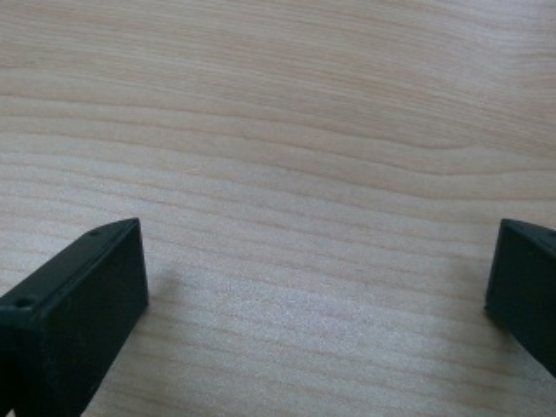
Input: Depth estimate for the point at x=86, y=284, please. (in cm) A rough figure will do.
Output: 6 cm
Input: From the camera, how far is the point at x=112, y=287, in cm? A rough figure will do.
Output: 7 cm
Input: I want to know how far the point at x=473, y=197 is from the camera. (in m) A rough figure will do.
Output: 0.11 m
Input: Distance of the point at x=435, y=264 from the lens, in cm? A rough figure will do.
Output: 10 cm
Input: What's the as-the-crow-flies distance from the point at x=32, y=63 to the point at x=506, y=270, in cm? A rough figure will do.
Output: 17 cm
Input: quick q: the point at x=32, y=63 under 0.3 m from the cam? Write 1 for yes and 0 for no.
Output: 1
